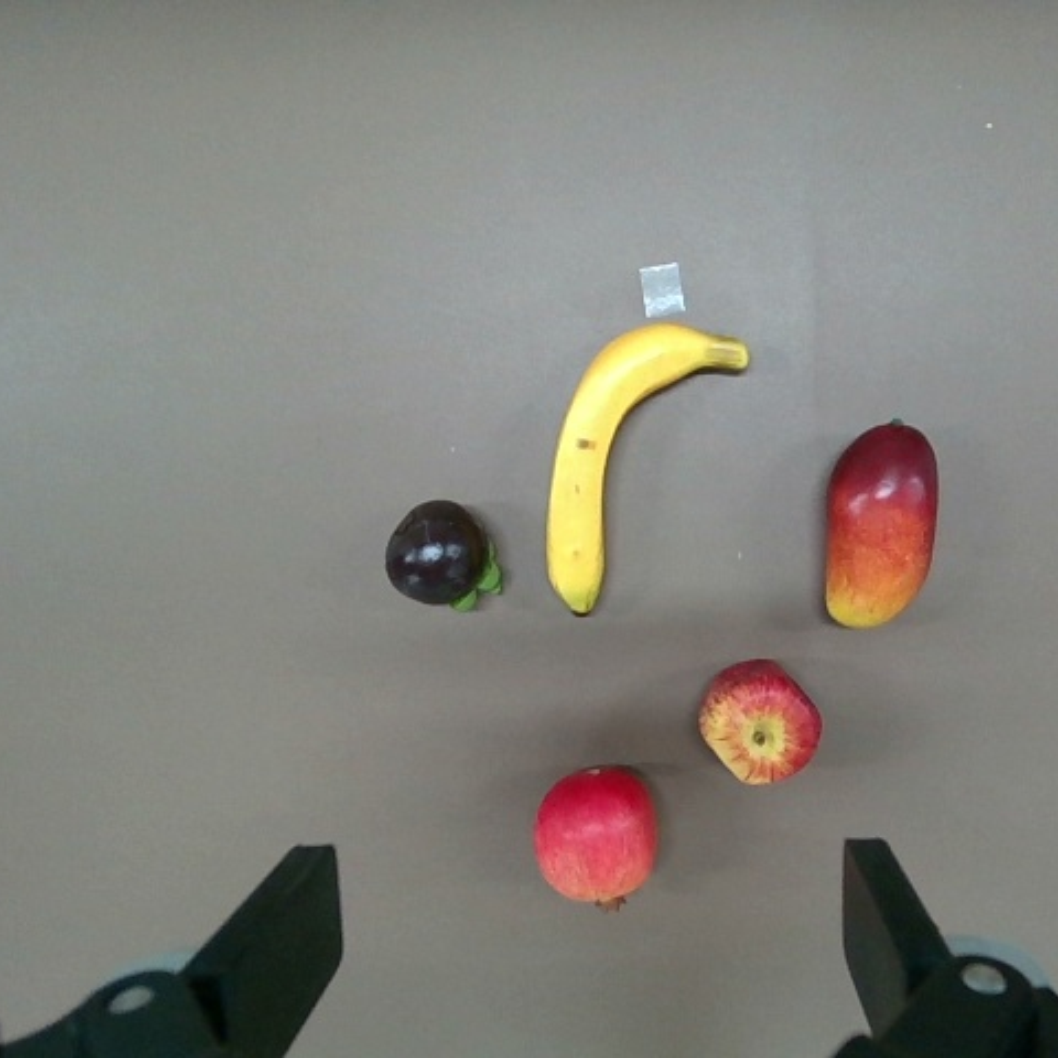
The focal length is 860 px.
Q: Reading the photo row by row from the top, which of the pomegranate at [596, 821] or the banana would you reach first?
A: The banana
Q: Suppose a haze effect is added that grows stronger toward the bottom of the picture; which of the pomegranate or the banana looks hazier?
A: The pomegranate
